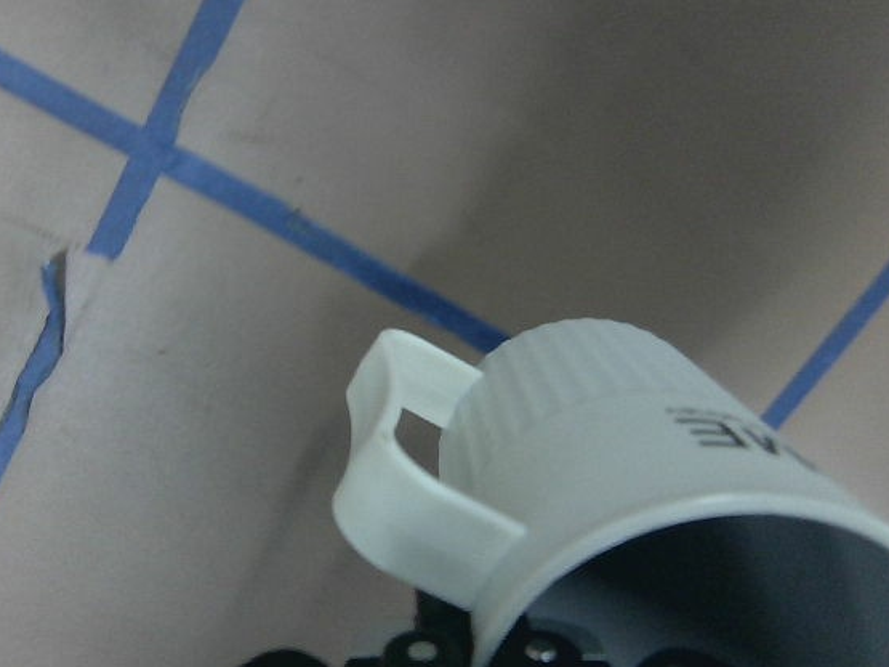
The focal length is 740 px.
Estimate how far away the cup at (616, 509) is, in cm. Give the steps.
Physical size ≈ 9.0 cm
Endpoints: (333, 503), (871, 516)
Size in pixels = √((871 - 333)² + (516 - 503)²) = 538 px
Depth = focal length × physical size / size in pixels = 740 × 9.0 / 538 = 12.4 cm
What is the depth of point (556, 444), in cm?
13.9
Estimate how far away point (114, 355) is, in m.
0.248
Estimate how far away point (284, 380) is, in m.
0.257
